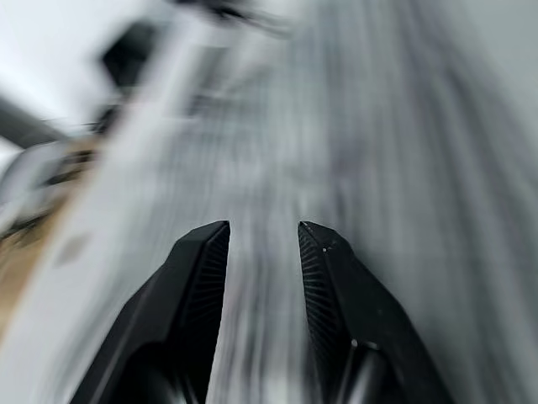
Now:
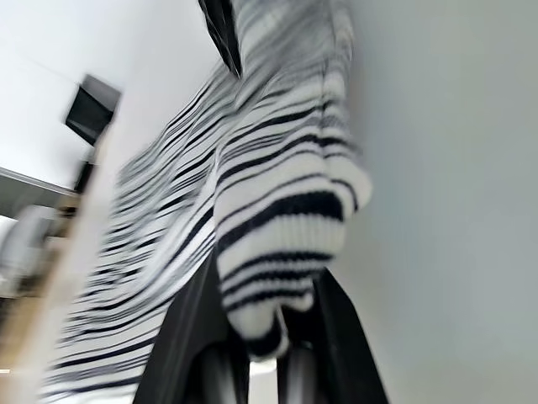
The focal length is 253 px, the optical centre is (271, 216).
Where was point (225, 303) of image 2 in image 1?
moved
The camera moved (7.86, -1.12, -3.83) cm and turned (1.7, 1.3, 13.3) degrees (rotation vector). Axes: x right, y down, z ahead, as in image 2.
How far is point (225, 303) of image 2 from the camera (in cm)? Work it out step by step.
Same point in image 1: it moved, so can't triangulate
Depth ≈ 6.2 cm
